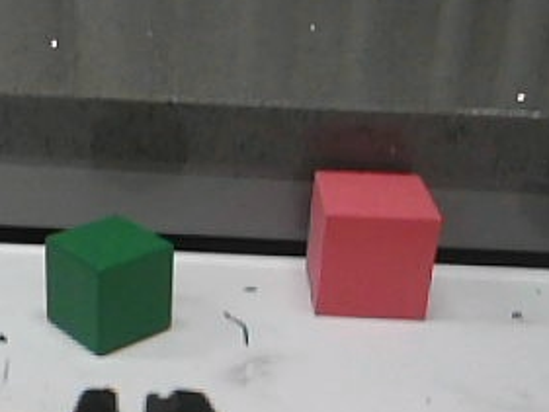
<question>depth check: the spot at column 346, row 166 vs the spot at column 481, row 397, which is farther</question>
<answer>The spot at column 346, row 166</answer>
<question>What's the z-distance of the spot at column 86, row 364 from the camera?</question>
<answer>459 mm</answer>
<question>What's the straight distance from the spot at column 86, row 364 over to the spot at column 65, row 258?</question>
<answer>53 mm</answer>
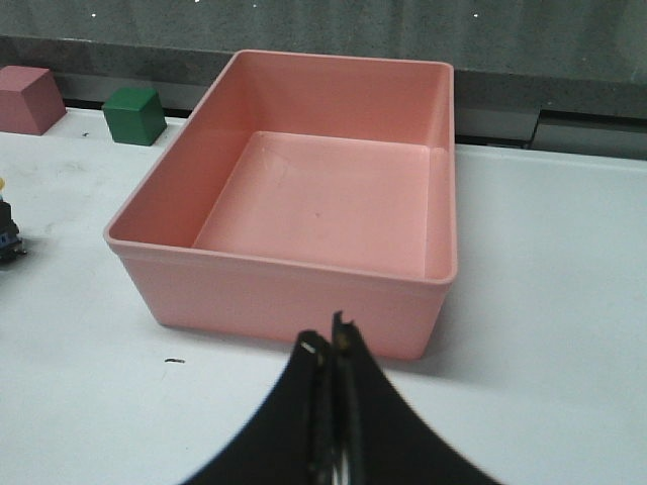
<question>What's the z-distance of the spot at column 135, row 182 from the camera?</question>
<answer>554 mm</answer>
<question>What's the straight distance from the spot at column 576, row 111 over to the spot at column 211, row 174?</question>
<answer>397 mm</answer>
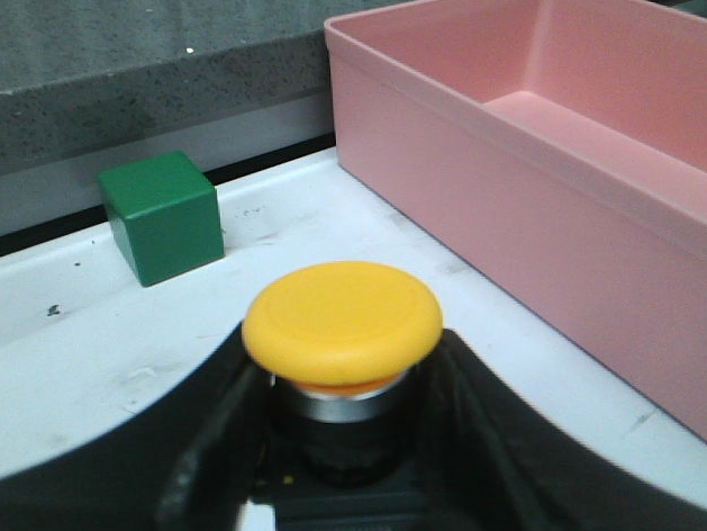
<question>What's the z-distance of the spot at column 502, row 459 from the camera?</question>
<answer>76 mm</answer>
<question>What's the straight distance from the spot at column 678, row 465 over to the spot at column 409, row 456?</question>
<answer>183 mm</answer>
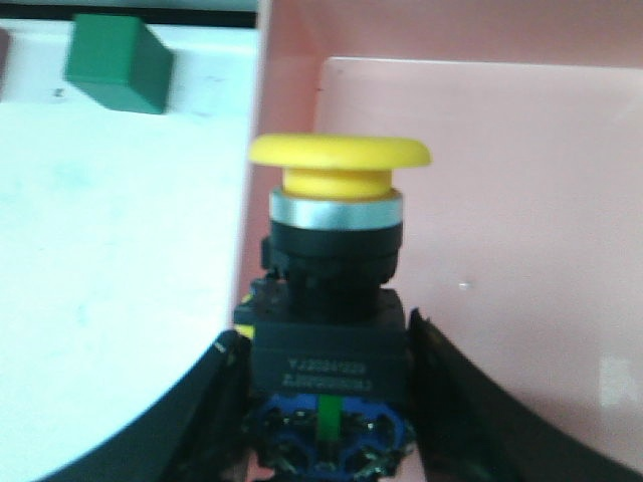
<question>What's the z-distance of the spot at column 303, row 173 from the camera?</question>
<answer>93 mm</answer>
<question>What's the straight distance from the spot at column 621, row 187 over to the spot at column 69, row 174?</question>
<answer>376 mm</answer>
